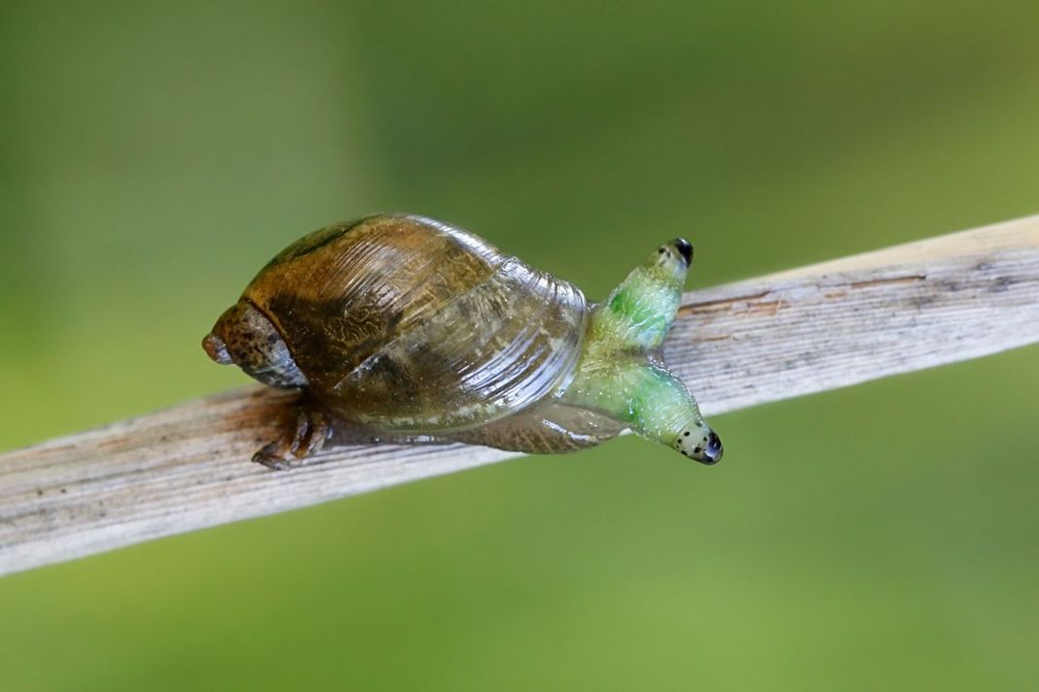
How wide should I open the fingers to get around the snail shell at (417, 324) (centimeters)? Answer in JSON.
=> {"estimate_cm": 0.7}
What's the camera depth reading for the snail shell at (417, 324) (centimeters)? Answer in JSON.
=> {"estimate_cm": 3.6}
